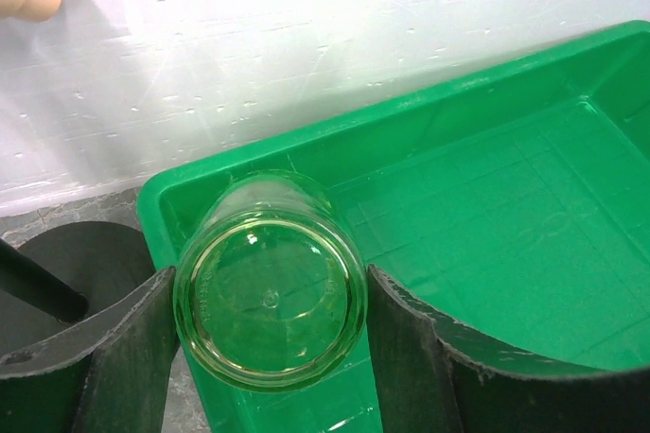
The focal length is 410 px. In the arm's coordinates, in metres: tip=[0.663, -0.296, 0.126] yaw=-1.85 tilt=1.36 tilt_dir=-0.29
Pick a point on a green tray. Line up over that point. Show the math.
Green tray: at (498, 175)
Where the gripper would land: (273, 280)
Offset right in the image: about 0.163 m
Offset up in the image: about 0.115 m
Image right, in the arm's axes = (cos(yaw), sin(yaw)) = (cos(-1.85), sin(-1.85)) = (-0.276, -0.961)
Image up, in the arm's axes = (-sin(yaw), cos(yaw)) = (0.961, -0.276)
Move = offset right * image right + offset up * image up = 0.163 * (-0.276, -0.961) + 0.115 * (0.961, -0.276) = (0.066, -0.188) m
Target = tip + move = (0.663, -0.296) + (0.066, -0.188) = (0.729, -0.484) m
Length of the move = sqrt(0.066^2 + (-0.188)^2) = 0.199 m
Lined up already (within 0.02 m)? 0.199 >= 0.02, so no
